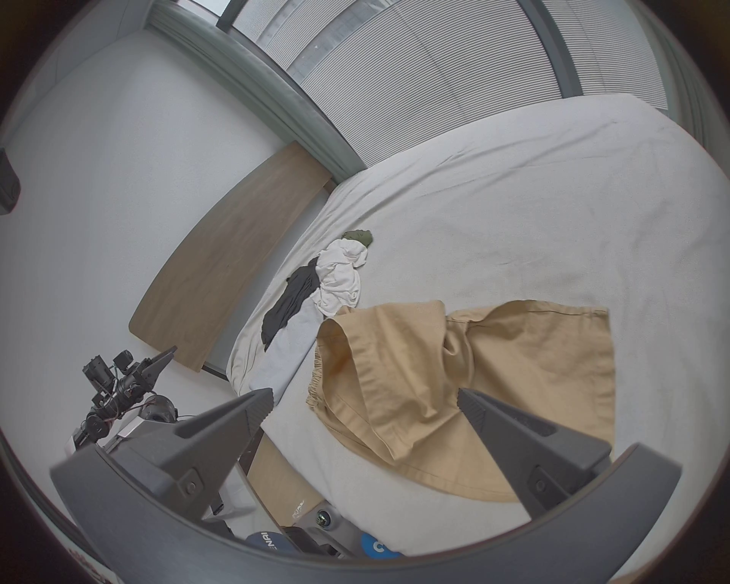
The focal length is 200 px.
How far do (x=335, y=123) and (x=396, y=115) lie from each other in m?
0.436

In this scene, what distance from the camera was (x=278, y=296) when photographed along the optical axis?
809 millimetres

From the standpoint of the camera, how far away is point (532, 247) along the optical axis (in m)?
0.259

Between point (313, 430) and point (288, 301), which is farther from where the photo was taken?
point (288, 301)

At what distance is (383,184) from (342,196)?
0.358 m

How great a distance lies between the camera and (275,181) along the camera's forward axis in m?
1.050

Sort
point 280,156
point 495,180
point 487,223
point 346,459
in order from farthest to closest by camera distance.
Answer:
1. point 280,156
2. point 495,180
3. point 487,223
4. point 346,459

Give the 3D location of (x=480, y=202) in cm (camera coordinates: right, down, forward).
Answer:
(26.8, -20.7, 38.8)

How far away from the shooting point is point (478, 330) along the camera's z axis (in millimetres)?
229

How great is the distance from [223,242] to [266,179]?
479mm

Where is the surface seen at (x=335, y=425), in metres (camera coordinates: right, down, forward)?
(-0.048, 0.221, 0.289)

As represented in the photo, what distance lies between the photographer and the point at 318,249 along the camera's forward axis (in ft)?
2.684

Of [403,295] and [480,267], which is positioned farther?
[403,295]

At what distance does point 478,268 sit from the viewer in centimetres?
31.1

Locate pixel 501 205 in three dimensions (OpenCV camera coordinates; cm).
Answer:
(29.2, -18.6, 34.5)

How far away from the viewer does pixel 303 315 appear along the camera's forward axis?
1.801ft

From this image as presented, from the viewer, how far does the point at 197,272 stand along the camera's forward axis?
748mm

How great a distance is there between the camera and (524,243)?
272mm

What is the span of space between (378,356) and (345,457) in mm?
205

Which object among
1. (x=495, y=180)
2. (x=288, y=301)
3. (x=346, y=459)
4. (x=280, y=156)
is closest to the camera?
(x=346, y=459)

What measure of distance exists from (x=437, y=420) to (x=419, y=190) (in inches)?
24.62

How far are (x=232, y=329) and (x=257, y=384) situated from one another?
579 millimetres

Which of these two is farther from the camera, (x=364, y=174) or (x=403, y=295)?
(x=364, y=174)
